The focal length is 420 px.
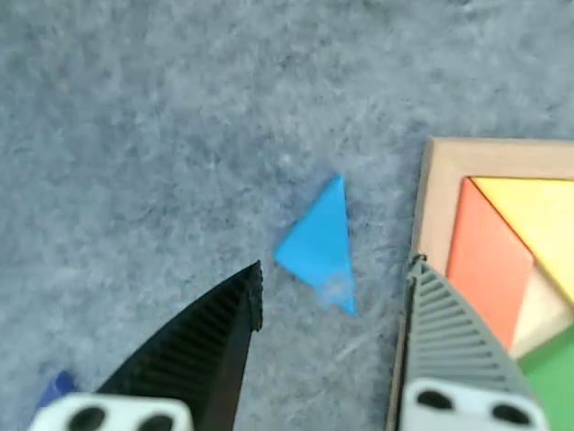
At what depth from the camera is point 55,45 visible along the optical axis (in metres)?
0.12

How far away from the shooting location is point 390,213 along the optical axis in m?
0.14

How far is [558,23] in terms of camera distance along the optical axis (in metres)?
0.12

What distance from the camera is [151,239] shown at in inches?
5.55

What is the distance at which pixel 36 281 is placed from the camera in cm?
14.8

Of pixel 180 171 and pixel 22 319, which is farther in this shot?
pixel 22 319

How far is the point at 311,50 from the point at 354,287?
78 mm

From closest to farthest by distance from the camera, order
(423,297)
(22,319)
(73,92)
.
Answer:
(423,297) < (73,92) < (22,319)

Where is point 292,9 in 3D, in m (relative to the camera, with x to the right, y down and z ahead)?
(0.002, -0.057, 0.115)

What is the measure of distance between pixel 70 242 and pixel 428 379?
4.75 inches

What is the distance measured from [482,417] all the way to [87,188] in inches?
4.90

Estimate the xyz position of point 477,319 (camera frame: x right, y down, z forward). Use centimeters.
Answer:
(4.3, 2.3, 9.4)

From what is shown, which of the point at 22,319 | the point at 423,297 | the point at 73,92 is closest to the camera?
the point at 423,297

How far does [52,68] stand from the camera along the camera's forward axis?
12.3 centimetres

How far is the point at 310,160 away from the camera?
0.13 metres

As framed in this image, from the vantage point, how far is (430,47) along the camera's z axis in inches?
4.64

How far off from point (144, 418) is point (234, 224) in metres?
0.07

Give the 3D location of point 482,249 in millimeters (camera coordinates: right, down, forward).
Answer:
(61, 10, 130)

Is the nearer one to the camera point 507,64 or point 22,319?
point 507,64

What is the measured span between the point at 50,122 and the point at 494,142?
13.2 centimetres

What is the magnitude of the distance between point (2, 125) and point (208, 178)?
65 millimetres

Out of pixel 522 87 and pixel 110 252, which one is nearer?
pixel 522 87

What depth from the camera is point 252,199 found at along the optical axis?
13.5 centimetres
